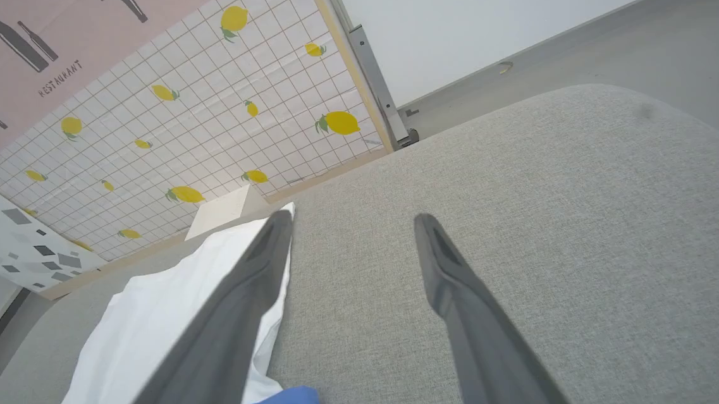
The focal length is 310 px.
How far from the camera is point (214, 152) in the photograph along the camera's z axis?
94.2 centimetres

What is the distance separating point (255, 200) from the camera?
102.6cm

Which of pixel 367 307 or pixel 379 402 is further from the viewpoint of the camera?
pixel 367 307

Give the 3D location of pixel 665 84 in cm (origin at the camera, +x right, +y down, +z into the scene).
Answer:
(72.8, -27.9, 73.5)

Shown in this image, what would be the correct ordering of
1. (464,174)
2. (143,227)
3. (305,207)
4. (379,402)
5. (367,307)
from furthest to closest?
(143,227) > (305,207) > (464,174) > (367,307) > (379,402)

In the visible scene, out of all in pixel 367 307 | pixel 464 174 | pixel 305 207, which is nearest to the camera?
pixel 367 307

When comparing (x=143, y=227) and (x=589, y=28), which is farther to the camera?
(x=143, y=227)

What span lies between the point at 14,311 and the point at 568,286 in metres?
2.574

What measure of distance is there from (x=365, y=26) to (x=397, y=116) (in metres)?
0.287

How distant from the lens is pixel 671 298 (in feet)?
0.643

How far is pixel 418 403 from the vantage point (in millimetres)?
207

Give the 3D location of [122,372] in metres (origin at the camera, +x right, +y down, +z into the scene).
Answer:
(-0.267, 0.193, 0.333)

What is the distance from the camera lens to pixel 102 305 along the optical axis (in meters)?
0.502

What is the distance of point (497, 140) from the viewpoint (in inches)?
14.03

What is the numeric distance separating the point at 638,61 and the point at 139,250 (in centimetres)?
179.2

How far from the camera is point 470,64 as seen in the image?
1.016 meters

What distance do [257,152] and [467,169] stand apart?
2.499ft

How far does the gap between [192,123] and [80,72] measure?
299mm

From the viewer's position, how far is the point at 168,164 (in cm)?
95.9

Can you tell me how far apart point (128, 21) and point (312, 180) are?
64.1 centimetres

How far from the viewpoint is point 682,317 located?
0.616 ft

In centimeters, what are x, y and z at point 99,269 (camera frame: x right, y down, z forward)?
(-114.0, 29.7, 128.7)

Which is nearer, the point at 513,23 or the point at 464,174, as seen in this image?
the point at 464,174
